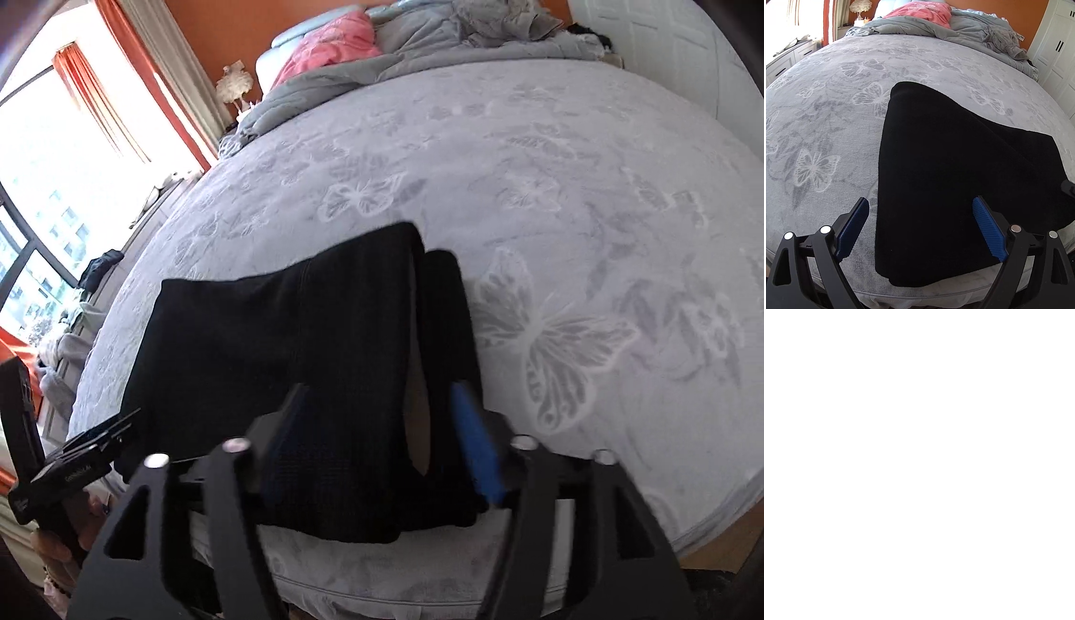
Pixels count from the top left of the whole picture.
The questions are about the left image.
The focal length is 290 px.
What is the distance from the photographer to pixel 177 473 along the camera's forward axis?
0.062 metres

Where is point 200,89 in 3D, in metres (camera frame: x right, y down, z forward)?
(-1.367, -1.675, 1.430)

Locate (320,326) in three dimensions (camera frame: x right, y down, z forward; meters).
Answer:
(-0.034, 0.010, 0.167)

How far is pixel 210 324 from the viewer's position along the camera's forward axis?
0.207 meters

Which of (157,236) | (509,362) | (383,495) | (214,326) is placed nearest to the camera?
(383,495)

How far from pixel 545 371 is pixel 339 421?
11.9 cm

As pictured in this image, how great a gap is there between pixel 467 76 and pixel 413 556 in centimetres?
99.1

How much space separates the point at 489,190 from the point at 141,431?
1.263ft

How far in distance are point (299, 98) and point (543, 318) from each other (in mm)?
1129

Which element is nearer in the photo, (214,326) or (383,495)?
(383,495)

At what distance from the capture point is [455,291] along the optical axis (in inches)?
6.97

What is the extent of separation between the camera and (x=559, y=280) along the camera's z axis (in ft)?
0.598

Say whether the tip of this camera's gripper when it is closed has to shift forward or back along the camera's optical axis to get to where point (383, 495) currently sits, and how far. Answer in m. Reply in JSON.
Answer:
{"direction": "back", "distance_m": 0.024}

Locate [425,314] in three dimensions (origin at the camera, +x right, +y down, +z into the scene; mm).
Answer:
(26, 3, 166)

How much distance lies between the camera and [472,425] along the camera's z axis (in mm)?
88

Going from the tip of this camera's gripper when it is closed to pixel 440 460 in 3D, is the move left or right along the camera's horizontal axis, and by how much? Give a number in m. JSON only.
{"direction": "right", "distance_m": 0.026}

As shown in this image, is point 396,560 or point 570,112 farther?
point 570,112

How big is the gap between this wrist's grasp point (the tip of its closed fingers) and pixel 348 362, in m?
0.027

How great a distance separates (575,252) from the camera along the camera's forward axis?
7.50 inches

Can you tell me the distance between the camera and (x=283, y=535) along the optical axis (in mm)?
139

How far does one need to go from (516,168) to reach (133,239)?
180.4 centimetres

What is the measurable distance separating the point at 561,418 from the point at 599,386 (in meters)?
0.031

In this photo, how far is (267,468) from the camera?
0.223 ft

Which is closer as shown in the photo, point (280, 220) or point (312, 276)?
point (312, 276)

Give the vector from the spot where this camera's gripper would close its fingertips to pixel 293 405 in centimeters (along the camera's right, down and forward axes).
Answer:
(-3.2, -0.2, -3.1)

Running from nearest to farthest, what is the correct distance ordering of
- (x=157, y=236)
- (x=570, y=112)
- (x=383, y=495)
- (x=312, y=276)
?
(x=383, y=495), (x=312, y=276), (x=570, y=112), (x=157, y=236)

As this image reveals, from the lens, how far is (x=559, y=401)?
0.138 meters
